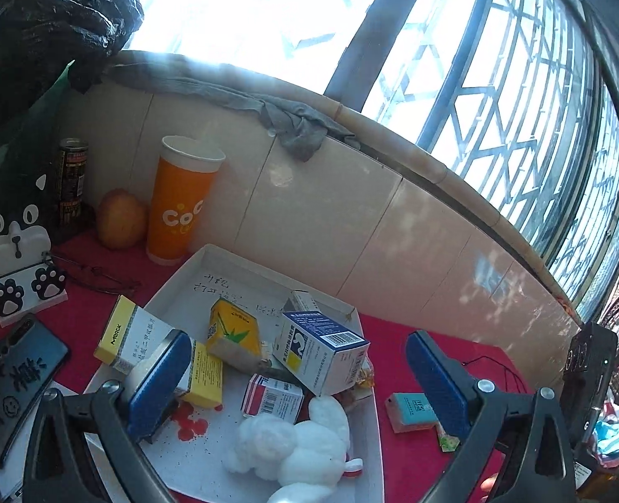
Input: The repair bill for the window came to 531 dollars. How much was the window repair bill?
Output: 531 dollars
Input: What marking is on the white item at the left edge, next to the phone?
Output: Black paw prints
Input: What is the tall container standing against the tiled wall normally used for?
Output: It is normally used for holding a drink.
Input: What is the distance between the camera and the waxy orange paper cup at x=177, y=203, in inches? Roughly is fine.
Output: about 11 in
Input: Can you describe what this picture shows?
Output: A gripper reaches over a white tray holding small boxes and a white plush toy on a red surface, with a cup, a round fruit and a phone nearby and a barred window behind.
